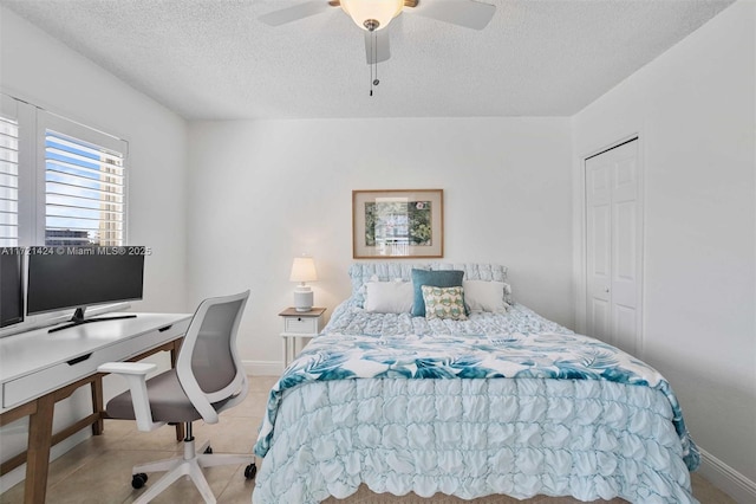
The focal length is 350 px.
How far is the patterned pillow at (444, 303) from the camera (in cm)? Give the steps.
Edge pixels: (423, 303), (464, 303)
True span ≈ 32.3 cm
Span in the image = 464 - 423 = 41 px
Distance = focal length × true span / span in the image = 350 × 32.3 / 41 = 275.7 cm
